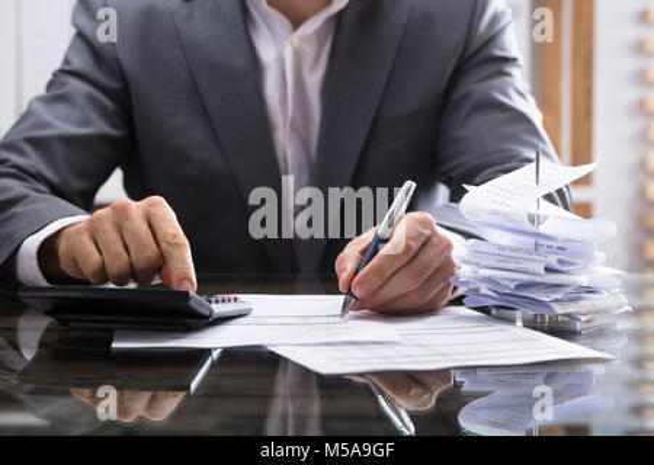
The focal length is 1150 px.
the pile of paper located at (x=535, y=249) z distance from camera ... 101.6 centimetres
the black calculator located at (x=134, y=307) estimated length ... 18.3 centimetres
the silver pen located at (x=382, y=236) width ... 1.2 centimetres
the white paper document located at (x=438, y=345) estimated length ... 25.9 centimetres
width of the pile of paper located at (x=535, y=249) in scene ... 15.6 centimetres
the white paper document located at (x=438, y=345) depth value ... 88.9 centimetres
